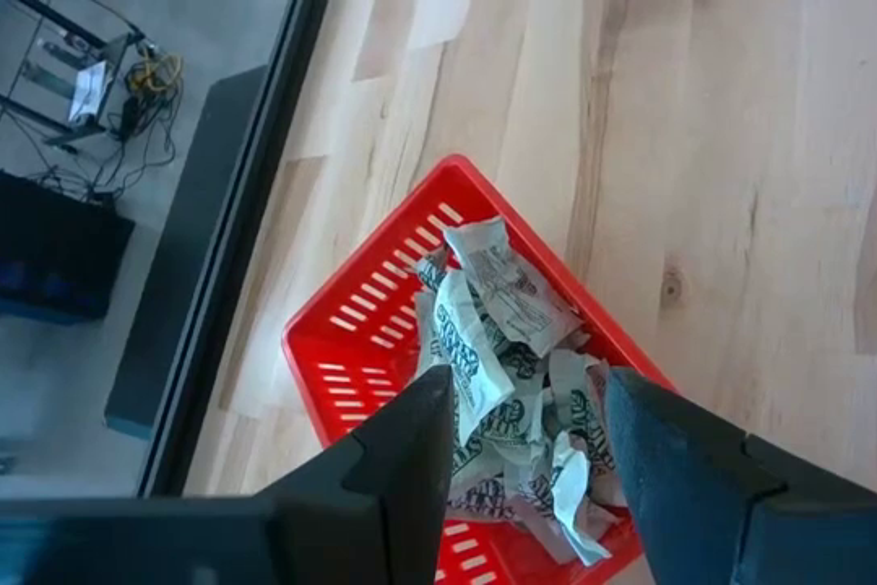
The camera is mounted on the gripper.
the red basket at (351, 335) separation from fingertips = 6 inches
